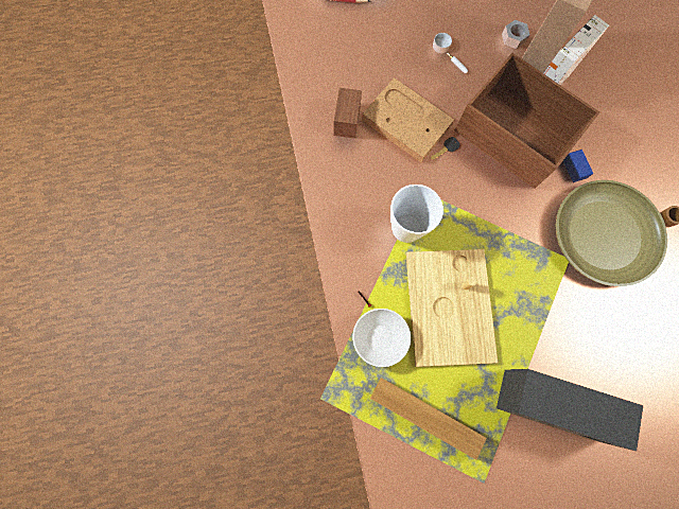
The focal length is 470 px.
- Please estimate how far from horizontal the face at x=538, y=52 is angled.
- about 90 degrees
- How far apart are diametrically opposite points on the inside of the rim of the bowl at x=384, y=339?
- about 8.0cm
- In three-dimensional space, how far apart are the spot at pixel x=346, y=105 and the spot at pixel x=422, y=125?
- about 13.1cm
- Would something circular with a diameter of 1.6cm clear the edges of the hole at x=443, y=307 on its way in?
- yes
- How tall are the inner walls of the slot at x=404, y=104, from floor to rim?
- about 0.4cm
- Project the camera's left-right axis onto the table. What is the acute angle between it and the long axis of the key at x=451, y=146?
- about 36 degrees
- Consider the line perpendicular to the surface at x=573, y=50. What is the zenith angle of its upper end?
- about 1 degree
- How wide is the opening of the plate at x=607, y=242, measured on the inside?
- about 16.6cm
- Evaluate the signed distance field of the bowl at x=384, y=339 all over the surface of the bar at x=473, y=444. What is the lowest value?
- about 1.7cm
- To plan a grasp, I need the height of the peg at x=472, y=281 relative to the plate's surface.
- about 3.5cm
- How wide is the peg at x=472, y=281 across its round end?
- about 1.3cm
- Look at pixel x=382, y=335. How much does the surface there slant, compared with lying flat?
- about 0 degrees
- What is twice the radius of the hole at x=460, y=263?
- about 2.6cm
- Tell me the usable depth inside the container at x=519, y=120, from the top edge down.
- about 7.4cm
